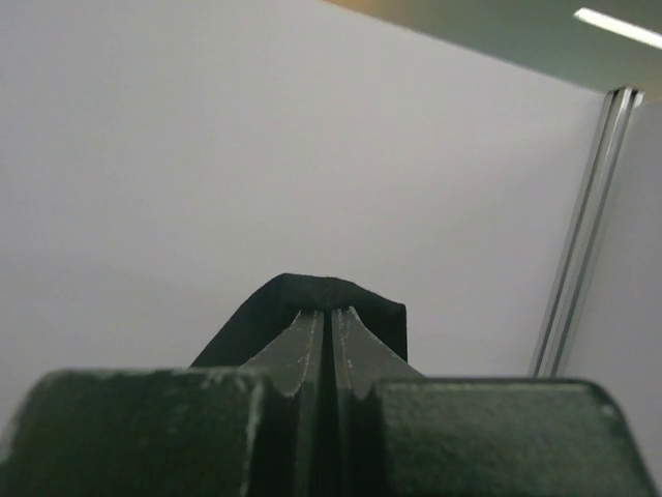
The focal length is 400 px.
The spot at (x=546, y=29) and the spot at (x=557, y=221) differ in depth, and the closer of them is the spot at (x=557, y=221).
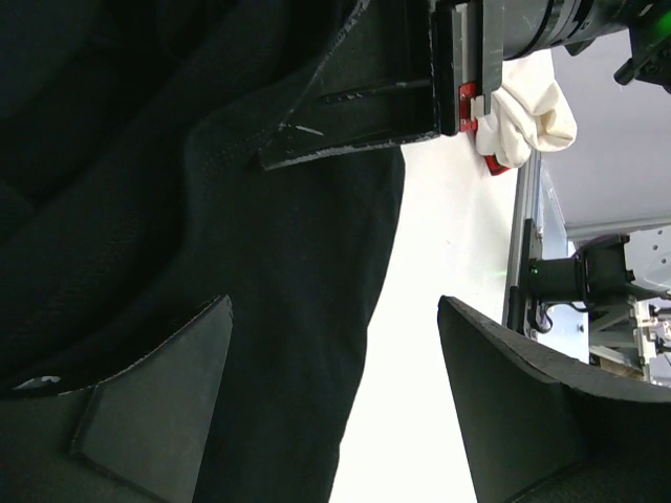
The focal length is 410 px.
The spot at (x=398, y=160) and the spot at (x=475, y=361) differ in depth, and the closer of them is the spot at (x=475, y=361).
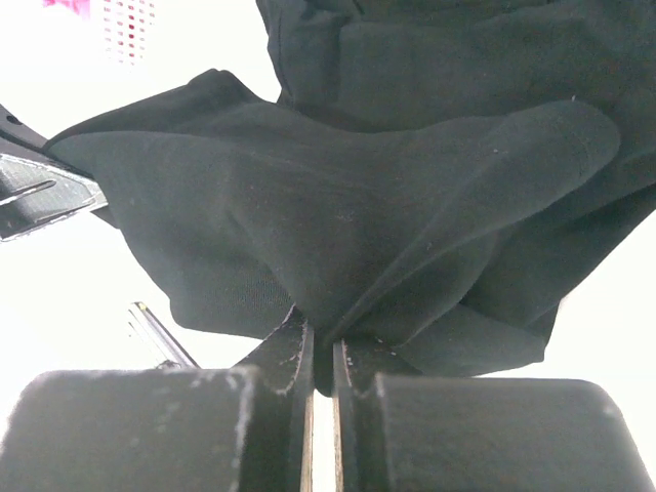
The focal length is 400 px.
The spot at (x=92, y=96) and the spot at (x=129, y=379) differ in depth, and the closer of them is the spot at (x=129, y=379).
